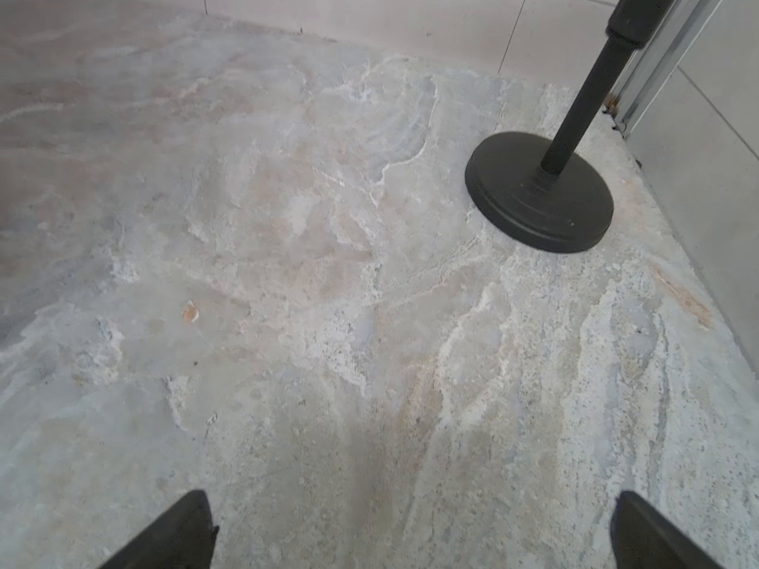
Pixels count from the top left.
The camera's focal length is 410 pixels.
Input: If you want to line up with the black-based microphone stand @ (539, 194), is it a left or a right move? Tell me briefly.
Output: For alignment with the black-based microphone stand @ (539, 194), the direction of travel is right.
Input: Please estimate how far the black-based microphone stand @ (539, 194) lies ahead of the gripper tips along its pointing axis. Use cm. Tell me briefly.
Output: The approach-axis offset between the TCP and the black-based microphone stand @ (539, 194) is 22.0 centimeters.
